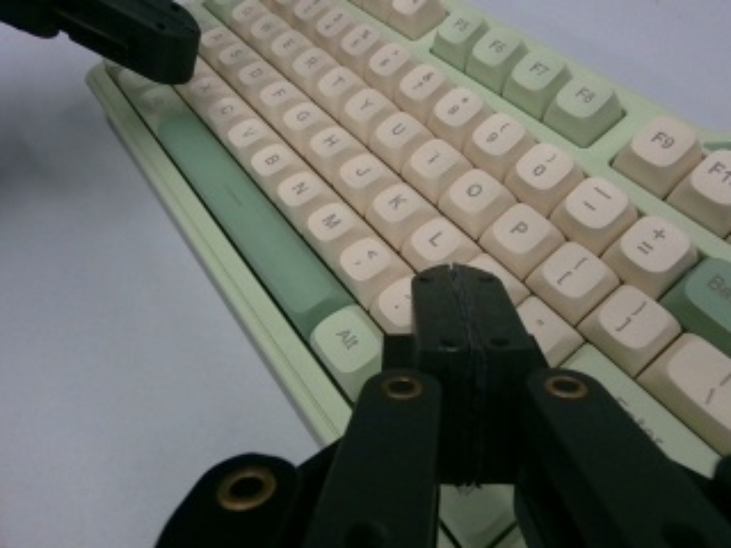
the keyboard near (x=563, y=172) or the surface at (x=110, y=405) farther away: surface at (x=110, y=405)
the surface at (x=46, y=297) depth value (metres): 0.207
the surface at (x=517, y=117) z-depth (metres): 0.160
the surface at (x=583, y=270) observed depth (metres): 0.125
